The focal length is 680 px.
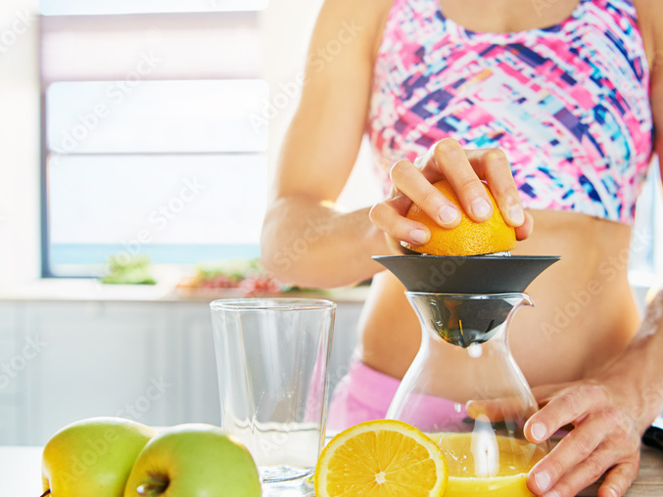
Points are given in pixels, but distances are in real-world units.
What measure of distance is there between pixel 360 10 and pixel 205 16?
2770 millimetres

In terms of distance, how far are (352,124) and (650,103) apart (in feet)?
1.49

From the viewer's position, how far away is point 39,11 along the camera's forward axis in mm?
3715

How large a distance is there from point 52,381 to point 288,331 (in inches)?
103

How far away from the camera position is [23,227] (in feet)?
12.3

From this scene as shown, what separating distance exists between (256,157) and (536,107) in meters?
2.85

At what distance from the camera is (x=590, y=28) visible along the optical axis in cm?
96

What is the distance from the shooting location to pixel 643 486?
632mm

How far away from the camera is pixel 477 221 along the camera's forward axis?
1.81ft

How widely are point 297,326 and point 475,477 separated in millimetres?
202

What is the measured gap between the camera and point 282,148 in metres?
1.07

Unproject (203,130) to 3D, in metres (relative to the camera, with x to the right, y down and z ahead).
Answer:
(-0.72, -0.66, 3.88)

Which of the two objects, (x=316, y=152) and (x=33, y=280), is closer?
(x=316, y=152)

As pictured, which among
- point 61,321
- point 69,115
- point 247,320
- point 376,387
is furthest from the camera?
point 69,115

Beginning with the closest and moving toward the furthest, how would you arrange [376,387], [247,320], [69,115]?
[247,320] → [376,387] → [69,115]

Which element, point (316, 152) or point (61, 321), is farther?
point (61, 321)

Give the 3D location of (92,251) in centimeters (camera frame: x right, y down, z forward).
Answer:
(-901, 14, 2611)

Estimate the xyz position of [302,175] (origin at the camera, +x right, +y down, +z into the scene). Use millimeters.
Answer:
(-44, -110, 1034)

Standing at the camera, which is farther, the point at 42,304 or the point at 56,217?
the point at 56,217

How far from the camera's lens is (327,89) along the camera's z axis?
1054mm

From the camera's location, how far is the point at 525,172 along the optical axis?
947 millimetres

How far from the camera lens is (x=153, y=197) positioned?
4197 millimetres

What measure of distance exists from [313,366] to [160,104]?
3.60 metres
